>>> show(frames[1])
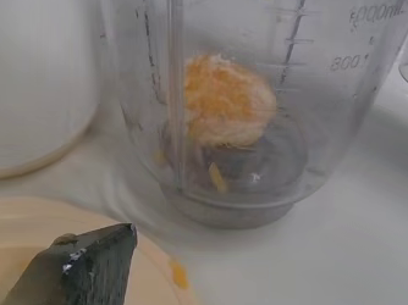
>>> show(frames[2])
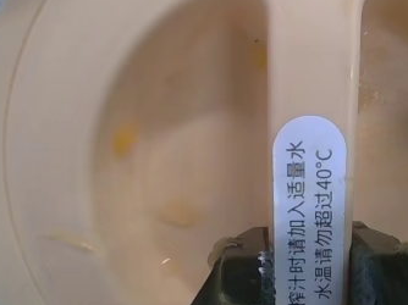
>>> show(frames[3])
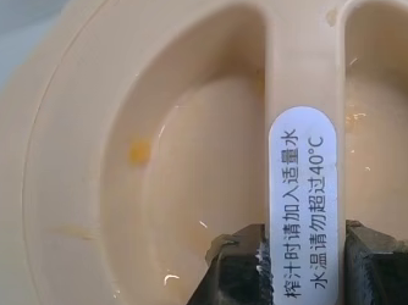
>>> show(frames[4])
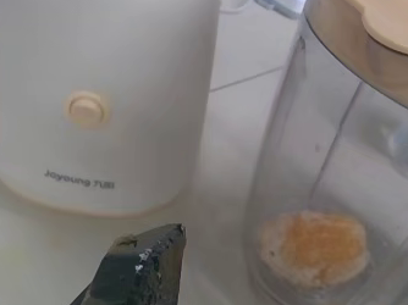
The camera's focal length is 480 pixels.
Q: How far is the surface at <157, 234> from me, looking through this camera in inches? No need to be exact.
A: Looks like 4 inches.
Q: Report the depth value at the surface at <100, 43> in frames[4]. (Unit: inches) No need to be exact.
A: It's about 9 inches away.
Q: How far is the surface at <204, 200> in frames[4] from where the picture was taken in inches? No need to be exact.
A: Approximately 13 inches.
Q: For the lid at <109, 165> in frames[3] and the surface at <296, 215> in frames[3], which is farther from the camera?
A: The lid at <109, 165> in frames[3] sits farther back.
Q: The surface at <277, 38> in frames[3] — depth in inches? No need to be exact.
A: Looks like 4 inches.
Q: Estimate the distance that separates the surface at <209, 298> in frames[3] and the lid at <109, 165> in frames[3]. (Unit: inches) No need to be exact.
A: Around 2 inches.
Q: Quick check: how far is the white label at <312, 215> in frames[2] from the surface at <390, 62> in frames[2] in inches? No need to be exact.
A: The distance is about 2 inches.
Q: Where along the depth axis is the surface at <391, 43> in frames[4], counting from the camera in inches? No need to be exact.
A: Roughly 5 inches from the viewpoint.
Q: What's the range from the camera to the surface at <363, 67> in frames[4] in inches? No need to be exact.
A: About 6 inches from the camera.
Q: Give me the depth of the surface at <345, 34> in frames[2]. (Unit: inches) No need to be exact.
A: Estimated at 3 inches.
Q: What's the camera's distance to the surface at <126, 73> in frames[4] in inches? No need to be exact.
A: Around 10 inches.
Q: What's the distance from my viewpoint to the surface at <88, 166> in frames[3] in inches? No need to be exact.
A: The surface at <88, 166> in frames[3] sits about 4 inches away.
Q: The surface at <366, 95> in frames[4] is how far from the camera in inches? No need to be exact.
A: It's about 7 inches away.
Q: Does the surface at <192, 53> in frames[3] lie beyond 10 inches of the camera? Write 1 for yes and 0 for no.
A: 0
